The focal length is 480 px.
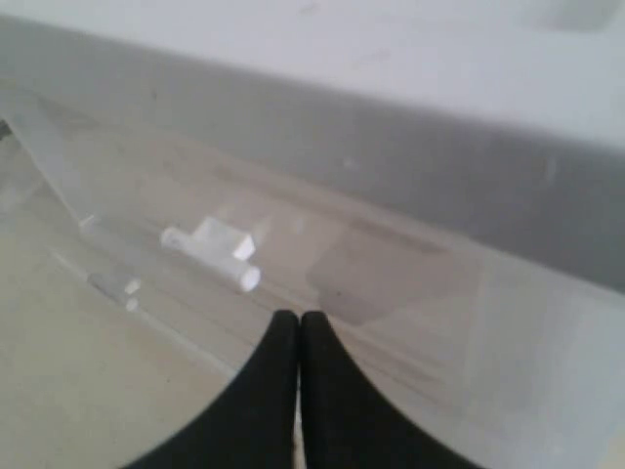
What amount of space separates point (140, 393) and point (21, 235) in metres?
0.206

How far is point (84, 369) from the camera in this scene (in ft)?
1.041

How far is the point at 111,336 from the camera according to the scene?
0.333m

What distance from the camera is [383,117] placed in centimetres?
6.6

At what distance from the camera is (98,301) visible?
1.170ft

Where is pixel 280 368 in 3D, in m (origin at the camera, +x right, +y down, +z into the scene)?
(-0.005, 0.028, 0.087)

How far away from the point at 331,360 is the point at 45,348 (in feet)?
1.024

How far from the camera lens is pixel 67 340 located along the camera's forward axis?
0.335m

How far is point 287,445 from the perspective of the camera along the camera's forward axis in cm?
6.5

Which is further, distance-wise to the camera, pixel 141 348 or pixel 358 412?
pixel 141 348

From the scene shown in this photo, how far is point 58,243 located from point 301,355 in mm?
374

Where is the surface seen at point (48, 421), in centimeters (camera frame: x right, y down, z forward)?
(-15.9, 12.5, 29.4)

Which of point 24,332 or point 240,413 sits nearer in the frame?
point 240,413

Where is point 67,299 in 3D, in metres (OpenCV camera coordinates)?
(-0.181, 0.063, 0.361)

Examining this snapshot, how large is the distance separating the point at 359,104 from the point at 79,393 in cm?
31.1

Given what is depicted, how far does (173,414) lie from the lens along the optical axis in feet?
0.939

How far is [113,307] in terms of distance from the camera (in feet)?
1.149

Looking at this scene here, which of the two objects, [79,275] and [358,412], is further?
[79,275]

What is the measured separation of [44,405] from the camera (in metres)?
0.302

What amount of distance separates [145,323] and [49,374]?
0.065m

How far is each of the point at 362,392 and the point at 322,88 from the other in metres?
0.049
